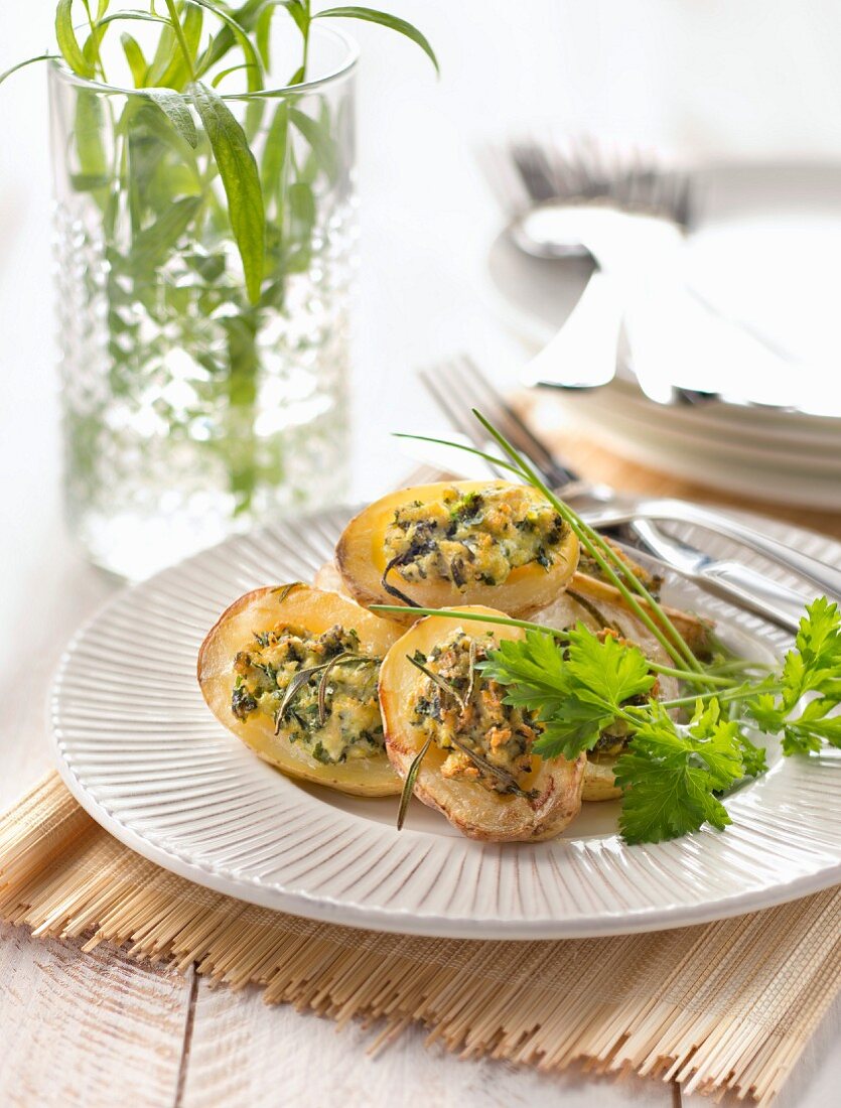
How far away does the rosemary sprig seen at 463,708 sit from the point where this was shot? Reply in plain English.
The depth of the rosemary sprig seen at 463,708 is 50.9 centimetres.

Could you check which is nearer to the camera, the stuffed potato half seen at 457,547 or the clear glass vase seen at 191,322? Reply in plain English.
In the comparison between the stuffed potato half seen at 457,547 and the clear glass vase seen at 191,322, the closer to the camera is the stuffed potato half.

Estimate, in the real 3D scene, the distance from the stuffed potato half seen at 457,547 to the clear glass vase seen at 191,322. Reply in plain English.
The stuffed potato half seen at 457,547 and the clear glass vase seen at 191,322 are 14.2 centimetres apart.

